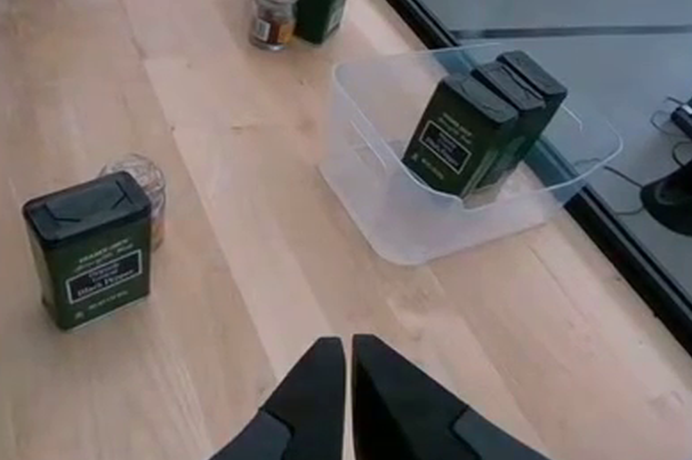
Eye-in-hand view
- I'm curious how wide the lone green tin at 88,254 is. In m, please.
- about 0.059 m
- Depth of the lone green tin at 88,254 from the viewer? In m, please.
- about 0.290 m
